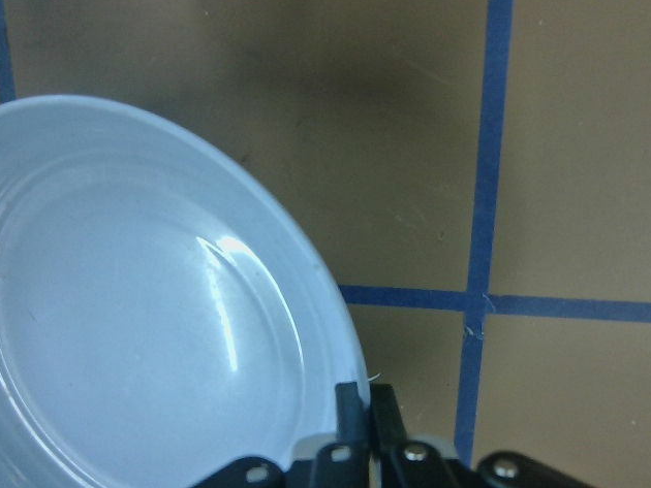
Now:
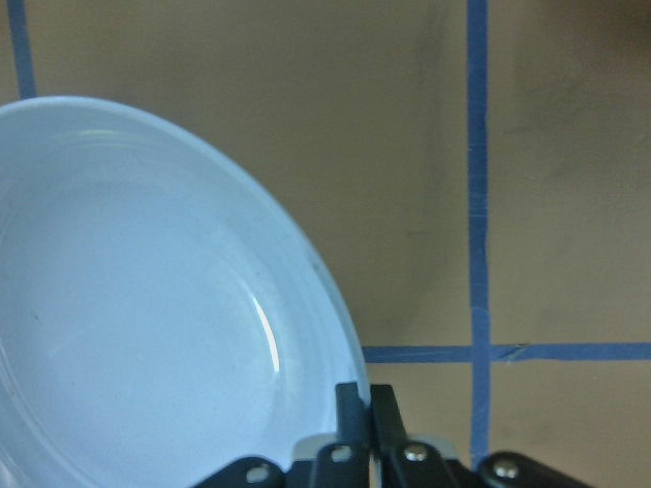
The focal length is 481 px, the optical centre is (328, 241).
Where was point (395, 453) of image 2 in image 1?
on the gripper
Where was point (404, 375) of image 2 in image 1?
out of view
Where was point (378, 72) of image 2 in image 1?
out of view
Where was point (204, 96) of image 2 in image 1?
out of view
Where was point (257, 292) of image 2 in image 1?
moved
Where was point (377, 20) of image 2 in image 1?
out of view
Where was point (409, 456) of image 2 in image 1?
on the gripper
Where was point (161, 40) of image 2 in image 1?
out of view
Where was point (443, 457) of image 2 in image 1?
on the gripper
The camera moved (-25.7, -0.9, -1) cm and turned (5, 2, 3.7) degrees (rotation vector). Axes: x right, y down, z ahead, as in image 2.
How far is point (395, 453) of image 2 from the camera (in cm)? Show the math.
In image 1: it moves with the camera, so can't triangulate
Estimated depth ≈ 11.5 cm
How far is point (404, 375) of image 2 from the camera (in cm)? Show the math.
In image 1: out of view, so can't triangulate
Estimated depth ≈ 27.2 cm
